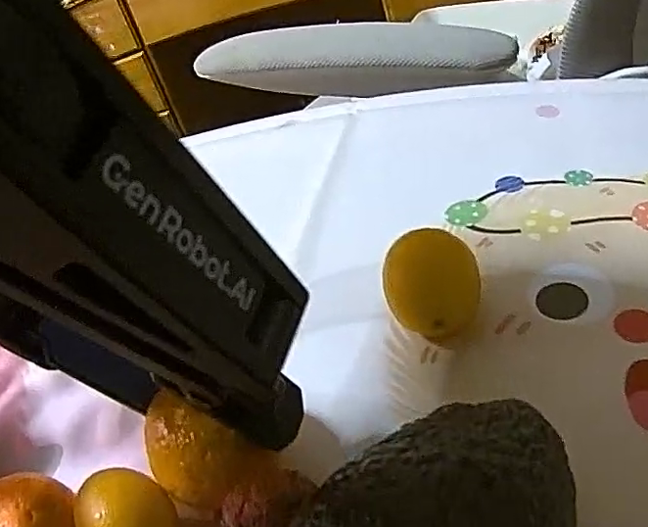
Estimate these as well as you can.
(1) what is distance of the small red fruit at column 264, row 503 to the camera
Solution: 13.0 centimeters
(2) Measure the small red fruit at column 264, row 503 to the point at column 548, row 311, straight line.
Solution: 11.1 centimeters
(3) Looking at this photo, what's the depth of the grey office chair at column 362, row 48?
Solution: 38.4 centimeters
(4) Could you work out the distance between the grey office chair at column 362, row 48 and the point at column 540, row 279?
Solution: 24.5 centimeters
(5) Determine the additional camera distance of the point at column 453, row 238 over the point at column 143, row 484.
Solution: 3.1 centimeters
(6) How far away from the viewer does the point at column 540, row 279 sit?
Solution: 19.7 centimeters
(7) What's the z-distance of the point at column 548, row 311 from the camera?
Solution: 18.6 centimeters
